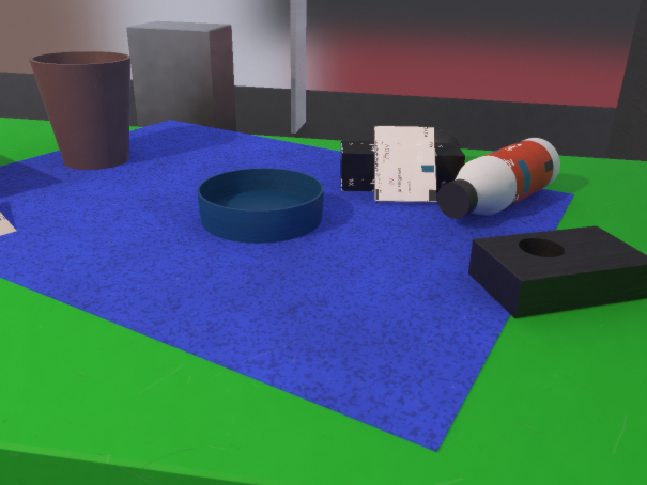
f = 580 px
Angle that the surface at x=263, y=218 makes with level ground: 89°
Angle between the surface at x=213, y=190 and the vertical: 2°
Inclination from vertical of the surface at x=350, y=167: 0°
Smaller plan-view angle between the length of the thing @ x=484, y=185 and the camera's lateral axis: 46°
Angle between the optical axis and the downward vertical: 65°
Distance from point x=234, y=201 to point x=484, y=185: 21.2 cm
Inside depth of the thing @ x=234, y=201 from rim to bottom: 2.1 cm
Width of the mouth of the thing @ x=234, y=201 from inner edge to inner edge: 9.9 cm
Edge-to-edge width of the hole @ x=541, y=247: 3.0 cm
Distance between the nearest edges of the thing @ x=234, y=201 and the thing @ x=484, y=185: 9.4 cm
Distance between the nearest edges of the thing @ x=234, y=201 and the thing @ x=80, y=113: 15.1 cm
